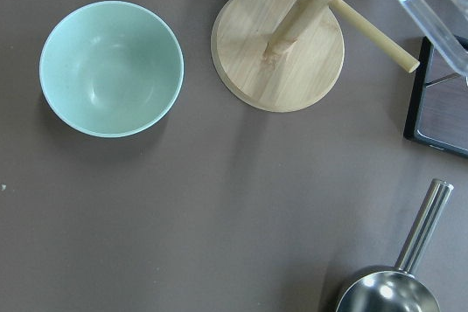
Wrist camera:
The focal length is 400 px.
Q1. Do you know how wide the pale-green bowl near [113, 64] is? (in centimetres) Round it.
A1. Around 13 cm, I'd say.

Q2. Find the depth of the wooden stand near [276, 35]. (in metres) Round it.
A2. About 0.41 m from the camera.

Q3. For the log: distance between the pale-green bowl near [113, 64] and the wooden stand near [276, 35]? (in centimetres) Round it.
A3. I get 17 cm.

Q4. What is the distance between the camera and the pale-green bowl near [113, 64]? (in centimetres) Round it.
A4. Depth: 43 cm.

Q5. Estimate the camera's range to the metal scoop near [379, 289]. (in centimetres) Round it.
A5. About 39 cm from the camera.

